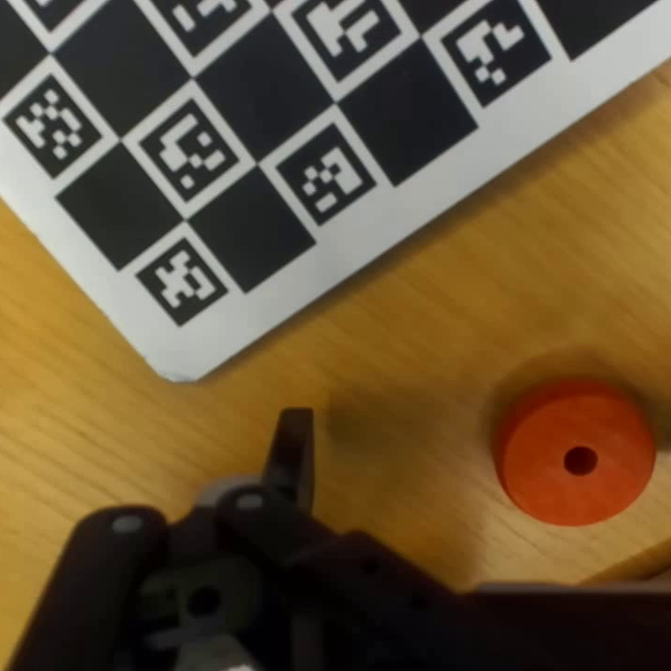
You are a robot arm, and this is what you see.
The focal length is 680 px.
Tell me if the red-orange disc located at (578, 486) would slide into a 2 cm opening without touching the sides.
no
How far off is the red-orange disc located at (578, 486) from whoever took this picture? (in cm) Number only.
16.3
